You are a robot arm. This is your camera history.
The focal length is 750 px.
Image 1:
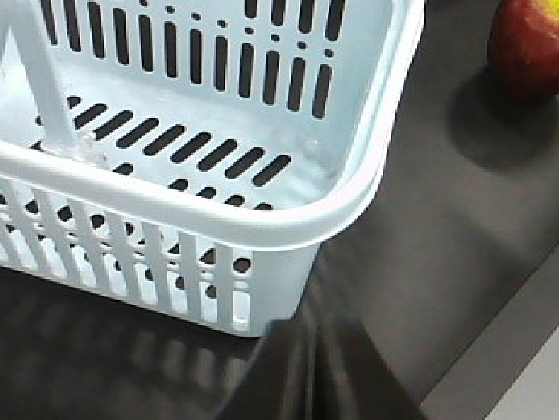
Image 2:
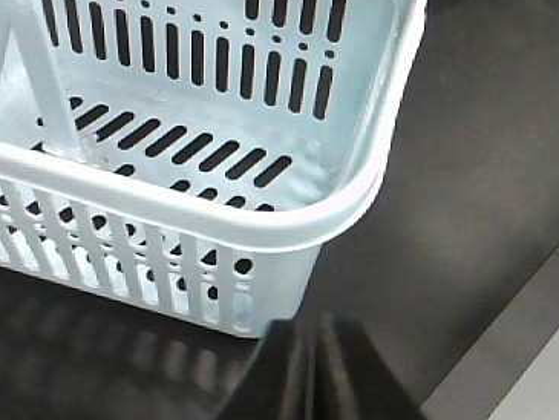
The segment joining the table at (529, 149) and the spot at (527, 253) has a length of 9 centimeters.
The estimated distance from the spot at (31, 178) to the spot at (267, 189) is 20 centimeters.
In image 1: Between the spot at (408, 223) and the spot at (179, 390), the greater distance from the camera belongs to the spot at (408, 223).
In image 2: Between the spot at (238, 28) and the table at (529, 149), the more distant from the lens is the table at (529, 149).
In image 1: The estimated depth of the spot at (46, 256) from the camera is 39 centimeters.
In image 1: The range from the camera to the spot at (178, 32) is 45 centimeters.
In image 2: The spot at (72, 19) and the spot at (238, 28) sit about 12 centimeters from each other.
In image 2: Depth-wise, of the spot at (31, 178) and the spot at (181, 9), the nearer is the spot at (31, 178).
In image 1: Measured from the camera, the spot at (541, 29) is 47 centimeters away.
